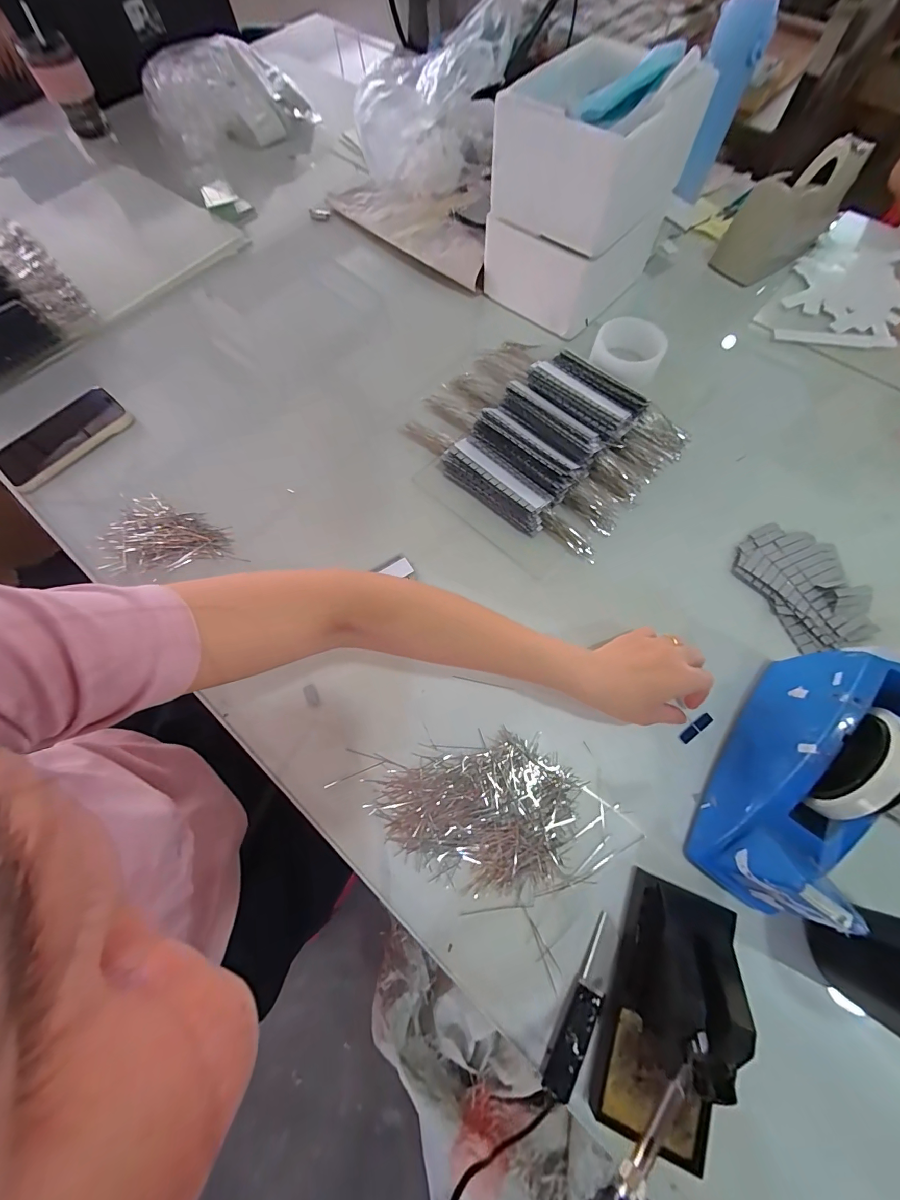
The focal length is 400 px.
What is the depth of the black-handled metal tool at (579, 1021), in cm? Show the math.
Opposite edges: (608, 920), (545, 1091)
True size across the view: about 14.3 cm
Apparent size = sqrt((608 - 545)^2 + (1091 - 920)^2) = 182 px
Depth = focal length * true size / apparent size = 400 * 14.3 / 182 = 31.4 cm
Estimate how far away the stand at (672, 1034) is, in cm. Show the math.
Opposite edges: (698, 895), (630, 1199)
True size across the view: about 22.2 cm
Apparent size = sqrt((698 - 630)^2 + (1199 - 895)^2) = 312 px
Depth = focal length * true size / apparent size = 400 * 22.2 / 312 = 28.5 cm
